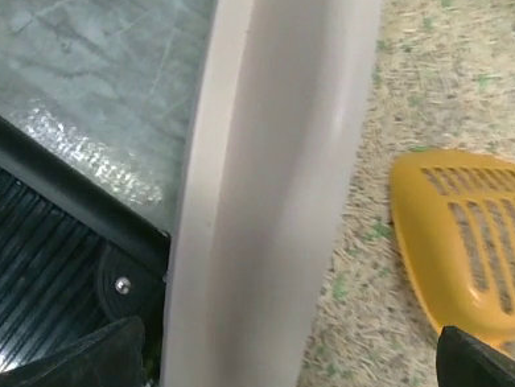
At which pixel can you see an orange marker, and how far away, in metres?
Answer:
This image doesn't seem to have an orange marker in it.
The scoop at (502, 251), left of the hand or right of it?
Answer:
The scoop at (502, 251)? right.
